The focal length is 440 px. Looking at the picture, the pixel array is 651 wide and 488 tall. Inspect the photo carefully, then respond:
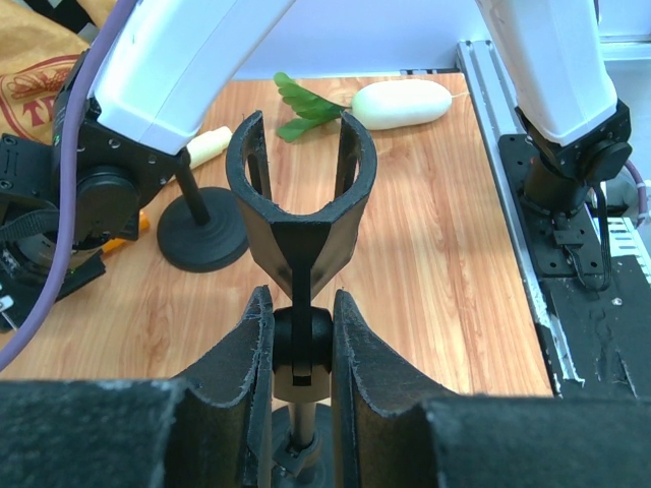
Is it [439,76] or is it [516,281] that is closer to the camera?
[516,281]

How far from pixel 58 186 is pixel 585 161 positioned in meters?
0.411

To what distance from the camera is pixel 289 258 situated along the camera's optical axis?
113 mm

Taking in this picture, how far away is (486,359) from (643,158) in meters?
0.338

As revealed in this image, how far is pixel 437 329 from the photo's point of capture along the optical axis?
0.423 m

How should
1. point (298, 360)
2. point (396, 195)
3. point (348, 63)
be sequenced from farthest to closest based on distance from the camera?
point (348, 63), point (396, 195), point (298, 360)

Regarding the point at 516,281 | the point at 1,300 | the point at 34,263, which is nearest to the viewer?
the point at 34,263

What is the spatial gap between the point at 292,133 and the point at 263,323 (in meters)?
0.490

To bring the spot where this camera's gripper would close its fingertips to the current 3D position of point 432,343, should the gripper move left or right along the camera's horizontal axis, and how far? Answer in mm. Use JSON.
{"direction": "right", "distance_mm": 107}

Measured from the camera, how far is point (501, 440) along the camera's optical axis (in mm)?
32

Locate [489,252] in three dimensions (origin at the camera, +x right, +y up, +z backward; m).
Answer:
(0.173, -0.009, -0.470)

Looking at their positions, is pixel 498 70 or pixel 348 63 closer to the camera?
pixel 498 70

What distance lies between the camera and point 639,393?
0.381 meters

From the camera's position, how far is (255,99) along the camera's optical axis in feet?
2.037

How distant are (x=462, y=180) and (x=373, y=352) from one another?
1.538 ft

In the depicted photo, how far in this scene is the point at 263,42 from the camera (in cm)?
67.1

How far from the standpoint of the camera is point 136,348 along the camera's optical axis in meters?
0.418

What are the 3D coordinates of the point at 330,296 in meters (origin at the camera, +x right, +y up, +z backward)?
(0.004, -0.053, -0.444)

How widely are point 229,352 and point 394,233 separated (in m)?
0.408

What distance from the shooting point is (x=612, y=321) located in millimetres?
418

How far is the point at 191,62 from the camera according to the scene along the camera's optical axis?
0.217 metres

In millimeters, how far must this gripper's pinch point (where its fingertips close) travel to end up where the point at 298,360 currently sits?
27

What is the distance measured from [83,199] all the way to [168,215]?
25.2cm

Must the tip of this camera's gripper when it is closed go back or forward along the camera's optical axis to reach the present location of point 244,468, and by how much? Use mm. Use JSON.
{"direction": "back", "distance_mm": 91}

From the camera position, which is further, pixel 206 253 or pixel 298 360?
pixel 206 253

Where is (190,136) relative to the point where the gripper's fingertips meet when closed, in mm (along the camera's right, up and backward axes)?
(-70, 80, -99)

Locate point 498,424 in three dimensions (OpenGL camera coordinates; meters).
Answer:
(0.013, -0.014, -0.033)
